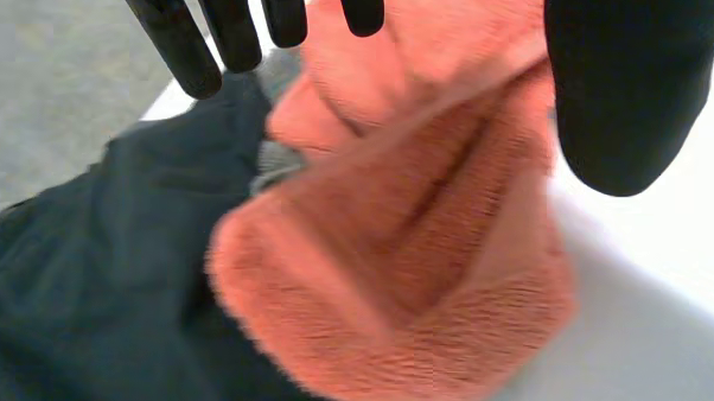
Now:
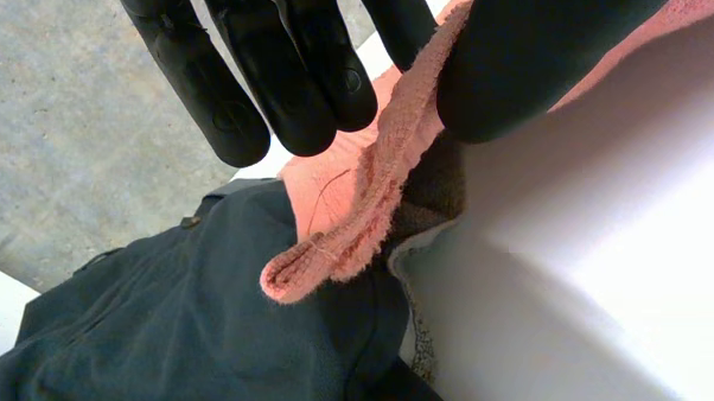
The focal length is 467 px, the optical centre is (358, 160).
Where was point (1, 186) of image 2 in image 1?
out of view
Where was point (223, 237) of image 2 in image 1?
[114, 179]
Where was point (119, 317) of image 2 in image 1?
[31, 258]
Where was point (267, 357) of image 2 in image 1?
[152, 271]
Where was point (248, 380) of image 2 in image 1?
[142, 291]
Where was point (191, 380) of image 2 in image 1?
[99, 299]
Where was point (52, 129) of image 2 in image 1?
out of view
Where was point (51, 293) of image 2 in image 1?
out of view
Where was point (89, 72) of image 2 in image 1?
out of view
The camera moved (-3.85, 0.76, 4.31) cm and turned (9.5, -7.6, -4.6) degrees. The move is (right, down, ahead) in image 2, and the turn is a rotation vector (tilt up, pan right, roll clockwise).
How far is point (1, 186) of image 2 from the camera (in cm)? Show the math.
Same point in image 1: out of view, so can't triangulate
Depth: about 50.1 cm
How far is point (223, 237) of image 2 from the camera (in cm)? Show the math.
Same point in image 1: (114, 179)
Lens distortion: small
Corrected for the turn = (114, 179) rotated by (-9.5, 7.6, 4.6) degrees = (181, 238)
Disparity in x = 181 - 223 = -42 px
Pixels from centre = 181 - 358 = -177 px
Depth = (focal length * move right - pixels from centre * move ahead) / disparity = (467 * (-3.85) - (-177) * 4.31) / (-42) = (-1797.95 - (-762.87)) / (-42) = -1035.08 / (-42) = 24.6 cm
